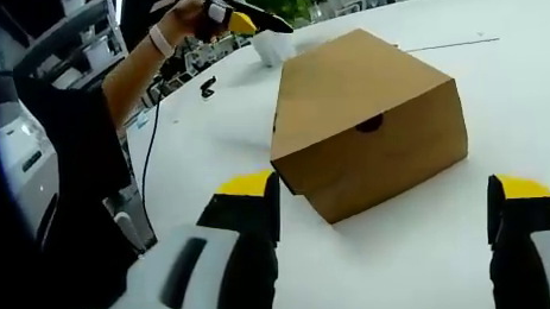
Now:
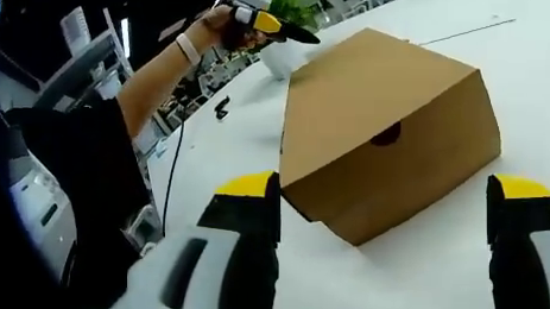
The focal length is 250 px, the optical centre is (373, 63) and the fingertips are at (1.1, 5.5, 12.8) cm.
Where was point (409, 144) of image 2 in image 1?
[389, 135]
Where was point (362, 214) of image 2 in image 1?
[338, 195]
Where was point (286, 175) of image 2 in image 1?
[277, 150]
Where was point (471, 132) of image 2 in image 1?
[442, 133]
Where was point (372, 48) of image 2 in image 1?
[361, 48]
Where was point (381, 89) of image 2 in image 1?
[367, 86]
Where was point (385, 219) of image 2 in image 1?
[359, 202]
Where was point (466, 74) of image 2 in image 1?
[442, 81]
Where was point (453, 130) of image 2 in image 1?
[425, 128]
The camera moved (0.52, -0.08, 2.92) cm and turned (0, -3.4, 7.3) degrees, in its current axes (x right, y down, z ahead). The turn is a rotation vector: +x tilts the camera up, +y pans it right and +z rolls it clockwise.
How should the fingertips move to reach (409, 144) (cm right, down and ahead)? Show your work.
Same point in image 1: (389, 135)
Lens distortion: too large to triangulate
Estimated depth ≈ 16.2 cm
Right of the camera ≈ 2.5 cm
Down from the camera ≈ 5.5 cm
Offset = (right, down, depth) − fingertips = (2.5, 5.5, 16.2) − (1.1, 5.5, 12.8) = (1.4, 0.0, 3.4) cm
Between the fingers? no
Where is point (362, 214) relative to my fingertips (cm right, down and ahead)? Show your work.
Same point in image 1: (338, 195)
Lens distortion: too large to triangulate
Estimated depth ≈ 16.7 cm
Right of the camera ≈ -0.8 cm
Down from the camera ≈ 11.6 cm
Offset = (right, down, depth) − fingertips = (-0.8, 11.6, 16.7) − (1.1, 5.5, 12.8) = (-1.9, 6.1, 3.9) cm
Between the fingers? no
